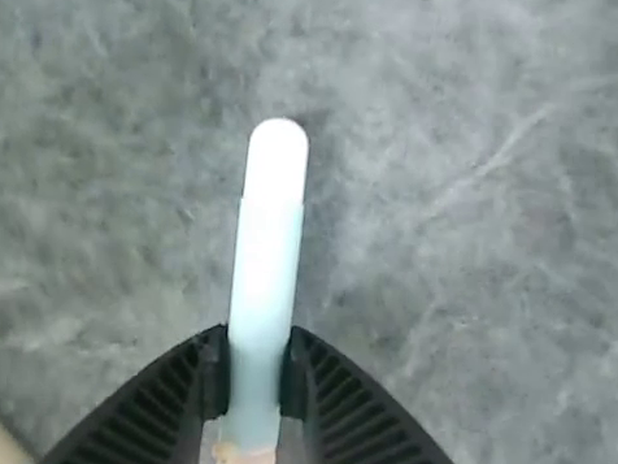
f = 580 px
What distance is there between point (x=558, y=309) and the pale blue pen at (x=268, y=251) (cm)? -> approx. 6.9 centimetres
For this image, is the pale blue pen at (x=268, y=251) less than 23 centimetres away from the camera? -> yes
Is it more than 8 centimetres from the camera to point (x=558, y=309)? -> yes
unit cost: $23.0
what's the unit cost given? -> The unit cost is $23.0.
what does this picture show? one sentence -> A wrist camera view of black ridged gripper fingers around a slim pale item with a rounded white end, over a grey marbled surface.
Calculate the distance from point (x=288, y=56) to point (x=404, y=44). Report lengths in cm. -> approx. 2.4 centimetres
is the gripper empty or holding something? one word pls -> Holding
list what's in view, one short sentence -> A slim pale blue and white stick-shaped item, two black ridged gripper fingers and a mottled grey surface.
